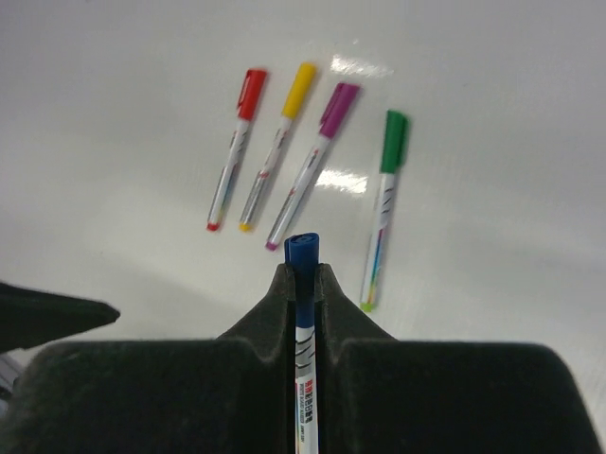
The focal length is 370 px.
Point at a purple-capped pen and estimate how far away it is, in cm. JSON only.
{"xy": [344, 95], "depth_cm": 25.9}
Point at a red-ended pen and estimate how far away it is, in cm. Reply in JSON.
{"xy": [256, 76], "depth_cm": 29.2}
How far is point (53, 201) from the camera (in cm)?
45.5
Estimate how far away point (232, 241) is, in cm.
32.7
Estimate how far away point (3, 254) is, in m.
0.529
